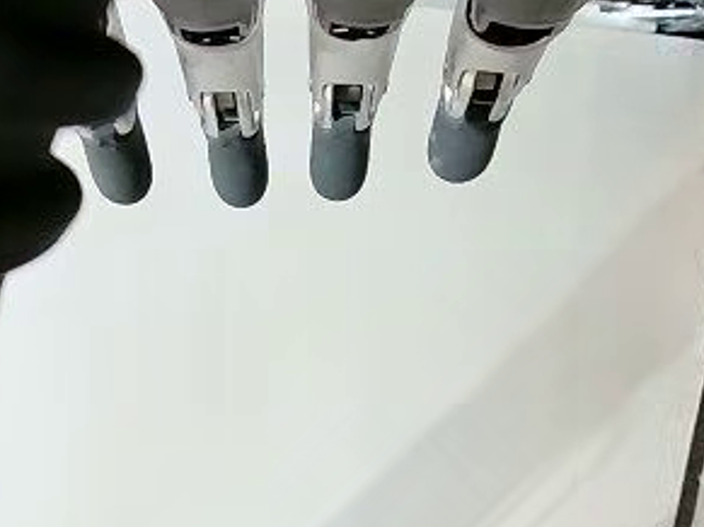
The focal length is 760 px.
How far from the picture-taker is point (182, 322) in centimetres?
37.1

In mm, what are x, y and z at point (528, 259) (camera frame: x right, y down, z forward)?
(115, 0, 541)

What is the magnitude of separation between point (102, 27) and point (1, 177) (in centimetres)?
1.5

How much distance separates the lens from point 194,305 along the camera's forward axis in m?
0.38

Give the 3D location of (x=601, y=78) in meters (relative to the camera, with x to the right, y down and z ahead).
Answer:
(0.154, -0.113, 0.548)

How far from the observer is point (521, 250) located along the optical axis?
53.4 cm

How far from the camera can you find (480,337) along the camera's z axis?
0.53 m

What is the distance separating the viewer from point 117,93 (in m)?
0.06

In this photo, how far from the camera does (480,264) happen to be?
513 millimetres

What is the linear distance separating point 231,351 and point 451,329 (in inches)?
6.58

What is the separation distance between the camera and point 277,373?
0.42 m

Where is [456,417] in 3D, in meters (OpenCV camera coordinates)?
(0.070, 0.104, 0.524)

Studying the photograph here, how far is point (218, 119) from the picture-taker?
0.565ft

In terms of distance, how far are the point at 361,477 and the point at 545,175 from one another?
228 mm

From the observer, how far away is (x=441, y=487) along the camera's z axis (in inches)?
20.74

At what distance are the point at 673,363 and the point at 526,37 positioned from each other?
0.60 meters
